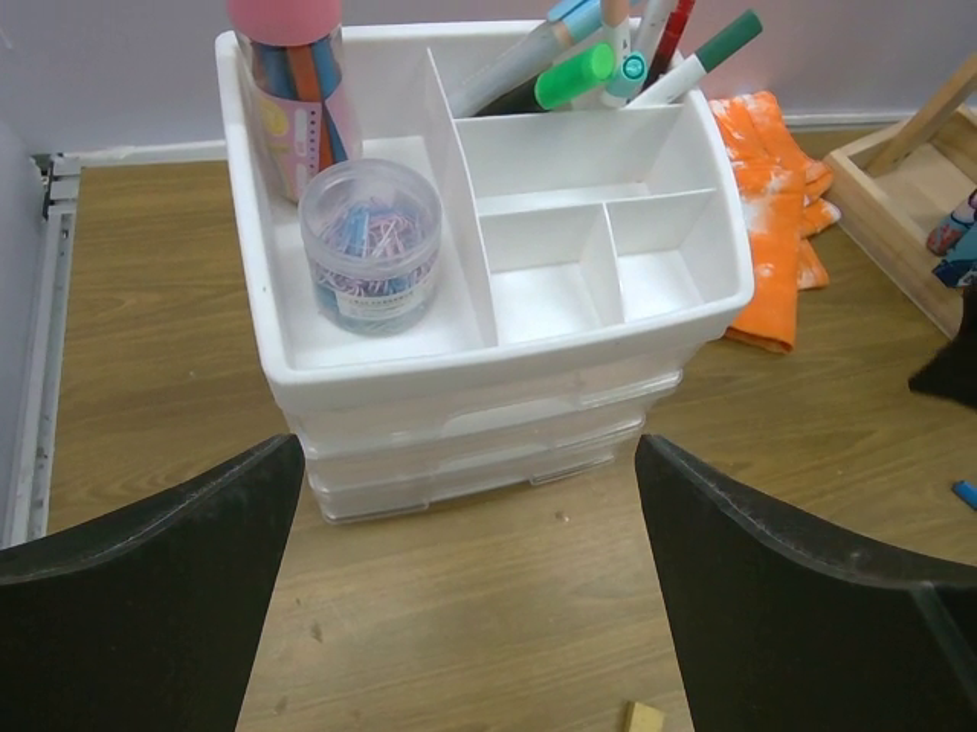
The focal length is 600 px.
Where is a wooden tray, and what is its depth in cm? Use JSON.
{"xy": [907, 174], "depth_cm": 71.3}
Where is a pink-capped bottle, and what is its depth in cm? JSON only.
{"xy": [290, 38], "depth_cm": 22.6}
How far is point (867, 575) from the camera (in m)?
0.06
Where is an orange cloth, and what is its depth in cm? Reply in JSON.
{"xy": [782, 183], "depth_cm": 59.2}
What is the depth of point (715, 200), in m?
0.30
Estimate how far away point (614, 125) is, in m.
0.31
